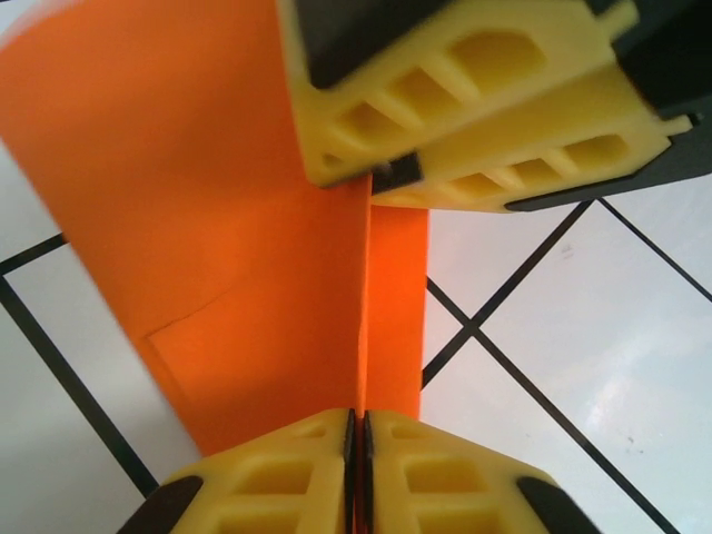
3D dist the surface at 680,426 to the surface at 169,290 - 17.5 centimetres
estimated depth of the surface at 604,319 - 16.5 centimetres
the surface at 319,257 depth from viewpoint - 13.4 centimetres
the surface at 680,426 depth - 15.2 centimetres
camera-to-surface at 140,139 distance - 13.8 centimetres
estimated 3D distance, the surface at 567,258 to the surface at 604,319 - 2.7 centimetres
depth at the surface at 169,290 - 12.3 centimetres
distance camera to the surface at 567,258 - 17.5 centimetres
